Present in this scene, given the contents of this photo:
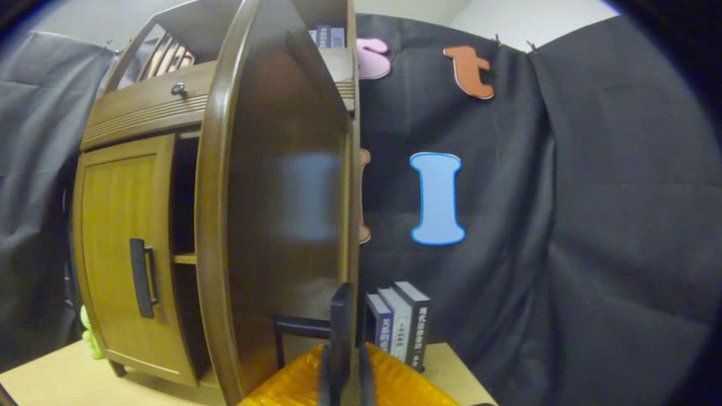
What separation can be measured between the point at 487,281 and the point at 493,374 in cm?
33.9

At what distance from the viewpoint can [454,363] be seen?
325mm

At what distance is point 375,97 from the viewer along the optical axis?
0.603 m

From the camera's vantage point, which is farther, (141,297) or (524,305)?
(524,305)

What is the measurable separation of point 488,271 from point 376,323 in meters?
0.417

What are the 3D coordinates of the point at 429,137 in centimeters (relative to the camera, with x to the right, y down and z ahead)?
(16.0, -17.6, 59.3)

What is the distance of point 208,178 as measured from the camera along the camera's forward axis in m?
0.090

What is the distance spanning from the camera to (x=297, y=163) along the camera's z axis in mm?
147

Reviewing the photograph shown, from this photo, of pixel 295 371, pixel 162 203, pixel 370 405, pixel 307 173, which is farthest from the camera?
pixel 162 203

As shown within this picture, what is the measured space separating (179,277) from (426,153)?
53.7 cm

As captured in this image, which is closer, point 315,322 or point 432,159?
point 315,322

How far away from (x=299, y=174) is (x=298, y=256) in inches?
2.14

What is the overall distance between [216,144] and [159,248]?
209mm

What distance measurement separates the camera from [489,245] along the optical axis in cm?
57.6

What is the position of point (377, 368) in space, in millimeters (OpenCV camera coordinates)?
(9, 84, 99)

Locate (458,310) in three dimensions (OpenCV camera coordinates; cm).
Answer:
(23.4, 27.4, 54.4)

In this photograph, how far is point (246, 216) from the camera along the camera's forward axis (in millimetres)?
104

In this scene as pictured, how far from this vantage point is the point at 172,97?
9.36 inches

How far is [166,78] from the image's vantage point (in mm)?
239

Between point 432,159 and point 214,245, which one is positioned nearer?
point 214,245

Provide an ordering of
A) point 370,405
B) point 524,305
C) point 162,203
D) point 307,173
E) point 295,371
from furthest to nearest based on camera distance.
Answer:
point 524,305 → point 162,203 → point 307,173 → point 295,371 → point 370,405

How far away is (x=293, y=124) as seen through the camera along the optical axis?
142 millimetres

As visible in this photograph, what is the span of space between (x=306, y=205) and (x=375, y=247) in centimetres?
39.1
